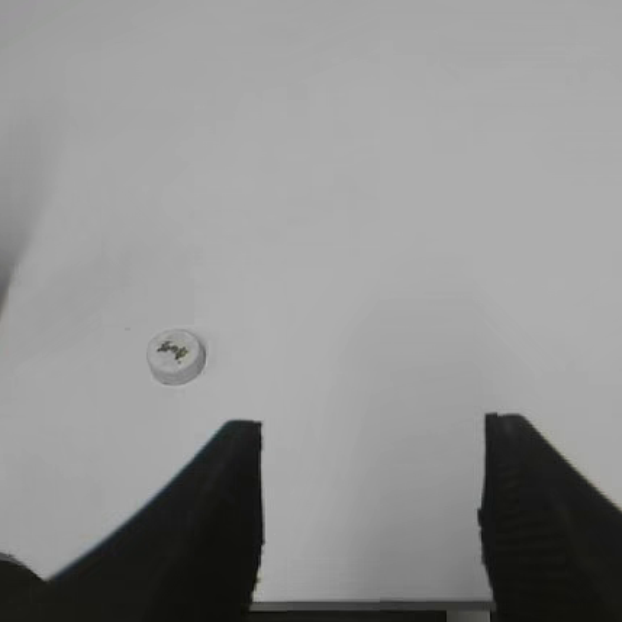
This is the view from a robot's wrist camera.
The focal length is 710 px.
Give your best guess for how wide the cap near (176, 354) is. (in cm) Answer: 2.9
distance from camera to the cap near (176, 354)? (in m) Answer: 0.385
